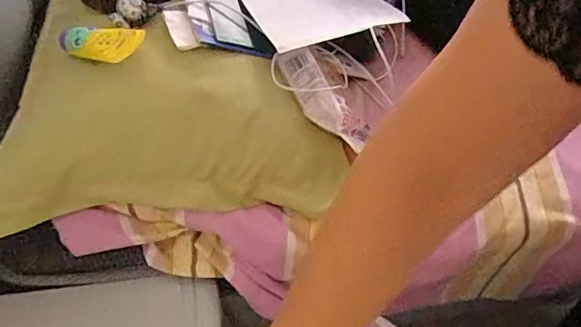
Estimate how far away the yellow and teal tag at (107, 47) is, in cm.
56.7
